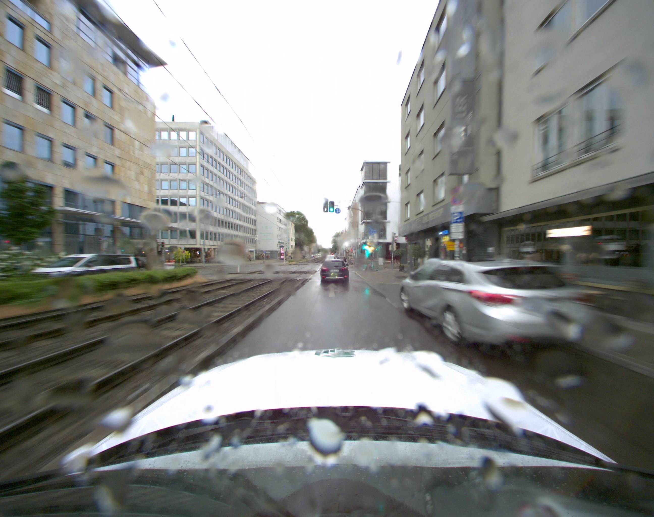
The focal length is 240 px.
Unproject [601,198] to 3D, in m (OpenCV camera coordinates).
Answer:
(6.15, -1.32, 5.57)

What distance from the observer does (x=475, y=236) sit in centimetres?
1214

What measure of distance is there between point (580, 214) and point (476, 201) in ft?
12.8

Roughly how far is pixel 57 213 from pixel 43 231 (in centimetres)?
124

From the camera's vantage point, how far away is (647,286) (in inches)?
199

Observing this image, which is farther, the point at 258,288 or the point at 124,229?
the point at 124,229

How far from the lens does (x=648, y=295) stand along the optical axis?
500 centimetres

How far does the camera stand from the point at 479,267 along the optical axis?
4.02m

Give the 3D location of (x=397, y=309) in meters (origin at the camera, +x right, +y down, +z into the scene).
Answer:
(1.87, 1.48, 6.99)

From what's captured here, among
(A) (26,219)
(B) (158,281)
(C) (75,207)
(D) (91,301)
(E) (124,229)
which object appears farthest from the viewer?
(E) (124,229)

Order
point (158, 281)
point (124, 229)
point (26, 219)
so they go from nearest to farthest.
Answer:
point (158, 281)
point (26, 219)
point (124, 229)

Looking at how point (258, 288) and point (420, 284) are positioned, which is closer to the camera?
point (420, 284)

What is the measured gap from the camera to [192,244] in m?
49.5

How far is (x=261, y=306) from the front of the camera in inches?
291

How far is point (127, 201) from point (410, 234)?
27638 mm

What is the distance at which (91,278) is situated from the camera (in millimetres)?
9126

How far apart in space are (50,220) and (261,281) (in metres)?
12.4

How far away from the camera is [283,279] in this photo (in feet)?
59.0

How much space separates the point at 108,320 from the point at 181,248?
144 ft

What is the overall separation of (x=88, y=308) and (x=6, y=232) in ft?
33.6

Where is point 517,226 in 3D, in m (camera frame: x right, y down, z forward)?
(6.75, -1.10, 8.90)

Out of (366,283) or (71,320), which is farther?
(366,283)

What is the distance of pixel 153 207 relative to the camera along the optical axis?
91.0 feet
